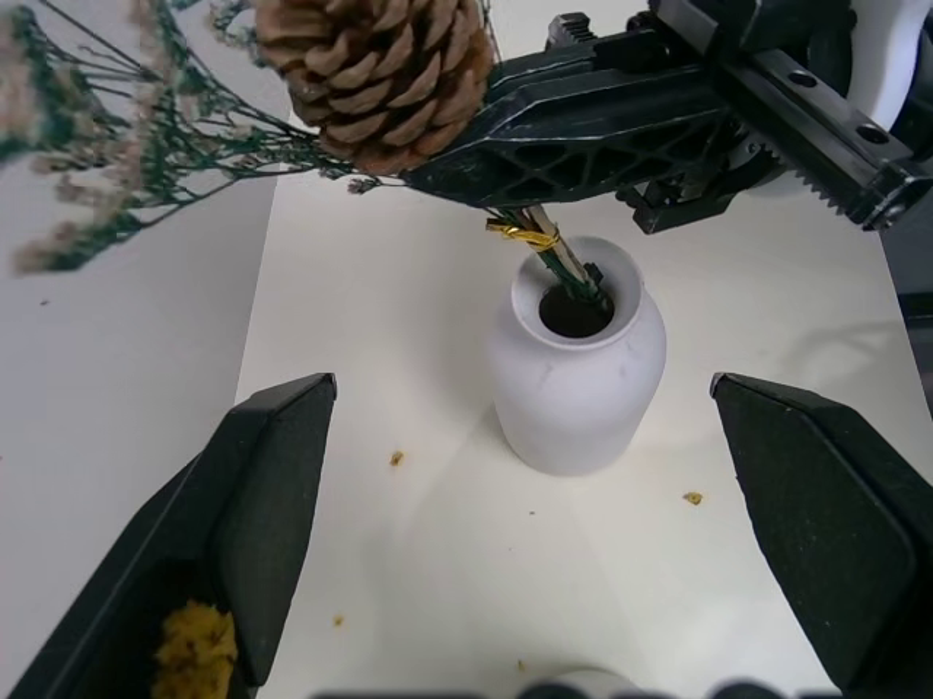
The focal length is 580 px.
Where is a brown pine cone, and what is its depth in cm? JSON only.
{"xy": [387, 73], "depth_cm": 8.2}
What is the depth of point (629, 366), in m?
0.203
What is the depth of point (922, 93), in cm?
12.6
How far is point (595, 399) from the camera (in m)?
0.204
